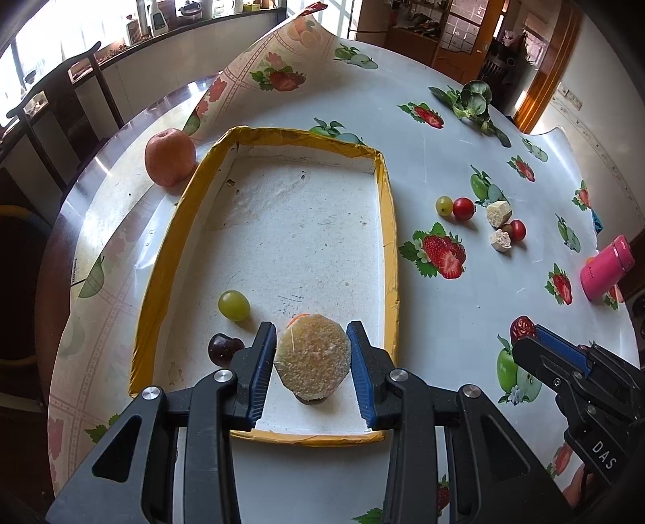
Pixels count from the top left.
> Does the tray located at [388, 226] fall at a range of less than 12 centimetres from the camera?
No.
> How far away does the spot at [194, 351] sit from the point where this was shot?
18.5 centimetres.
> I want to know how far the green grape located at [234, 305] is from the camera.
18.8 centimetres.
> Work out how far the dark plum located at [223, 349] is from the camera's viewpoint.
16.7 centimetres.
